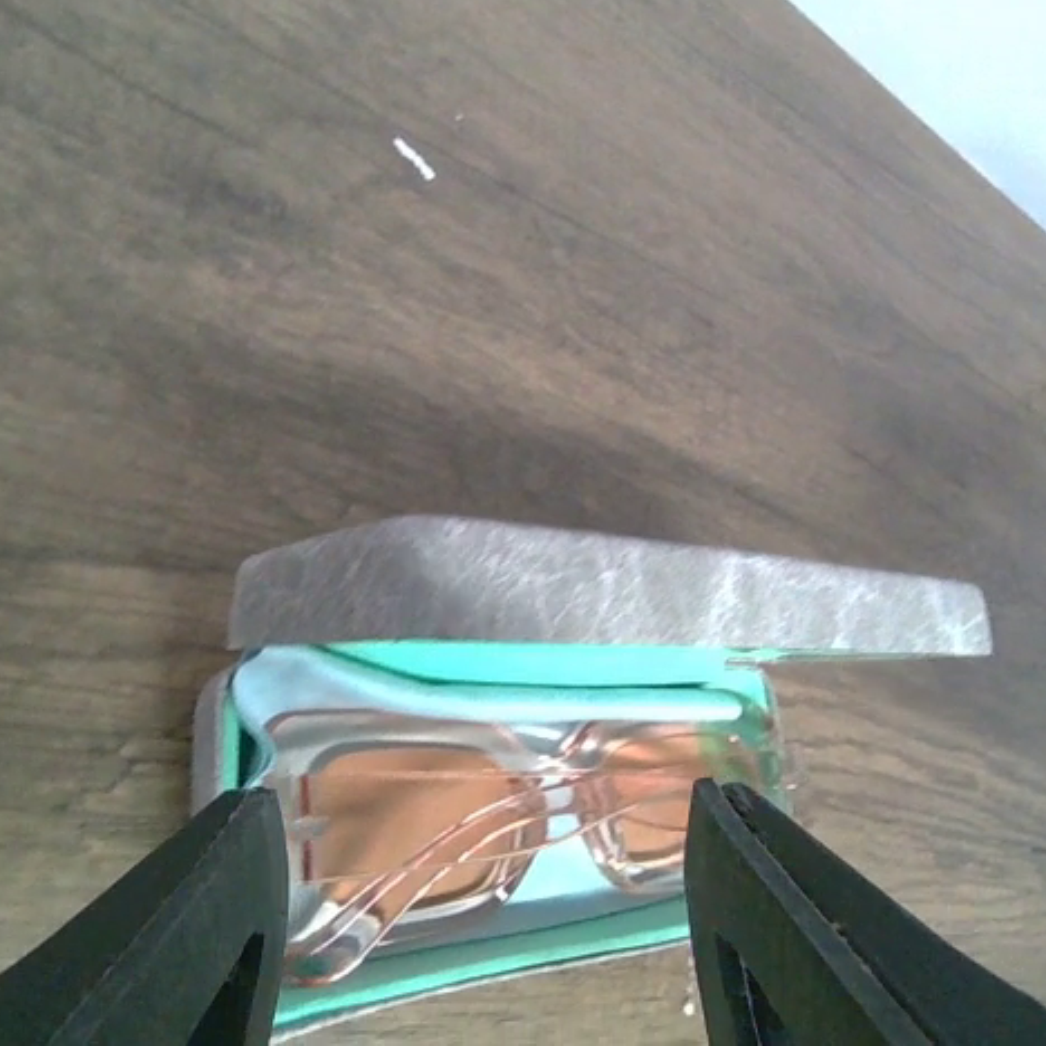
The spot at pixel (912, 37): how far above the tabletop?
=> about 1.9 centimeters
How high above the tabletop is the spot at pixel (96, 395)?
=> about 0.0 centimeters
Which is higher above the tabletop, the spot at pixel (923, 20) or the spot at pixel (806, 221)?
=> the spot at pixel (923, 20)
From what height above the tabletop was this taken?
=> about 17.5 centimeters
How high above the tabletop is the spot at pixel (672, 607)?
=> about 8.2 centimeters
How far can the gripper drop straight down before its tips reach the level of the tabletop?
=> about 9.3 centimeters
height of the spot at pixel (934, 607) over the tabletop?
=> about 8.2 centimeters
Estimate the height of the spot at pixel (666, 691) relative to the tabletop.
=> about 1.9 centimeters
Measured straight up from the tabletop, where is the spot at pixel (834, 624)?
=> about 8.1 centimeters
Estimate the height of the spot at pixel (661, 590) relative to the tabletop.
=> about 8.3 centimeters
